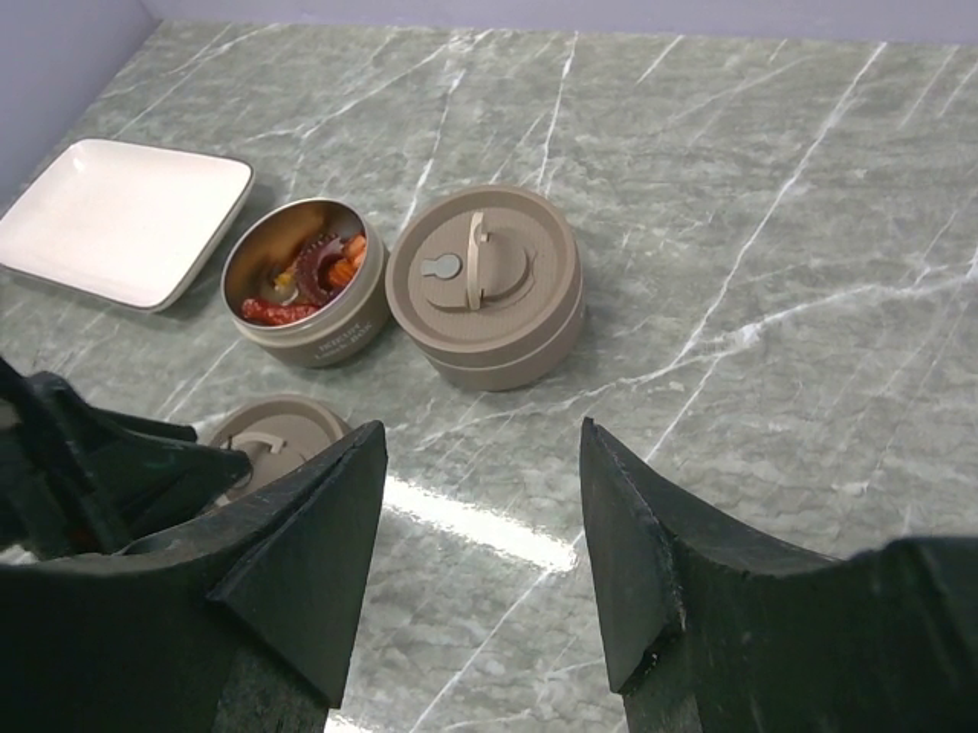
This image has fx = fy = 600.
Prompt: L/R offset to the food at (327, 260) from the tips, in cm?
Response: For the food at (327, 260): 11.8cm left.

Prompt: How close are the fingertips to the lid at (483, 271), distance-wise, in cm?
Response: I'd put it at 21.4cm.

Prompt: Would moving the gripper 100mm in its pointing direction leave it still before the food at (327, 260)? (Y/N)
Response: Y

